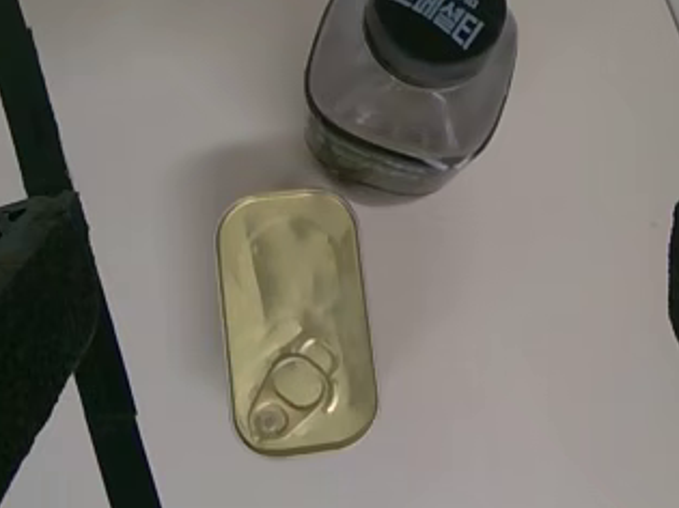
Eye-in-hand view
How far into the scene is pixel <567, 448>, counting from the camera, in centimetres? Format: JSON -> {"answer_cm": 38.2}
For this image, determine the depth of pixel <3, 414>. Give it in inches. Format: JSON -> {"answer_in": 3.8}
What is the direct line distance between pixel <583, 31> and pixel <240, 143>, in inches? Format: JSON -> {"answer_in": 7.0}
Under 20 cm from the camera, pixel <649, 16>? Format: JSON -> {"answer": false}
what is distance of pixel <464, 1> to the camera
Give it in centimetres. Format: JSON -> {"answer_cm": 23.1}
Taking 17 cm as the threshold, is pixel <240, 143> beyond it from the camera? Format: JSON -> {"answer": true}
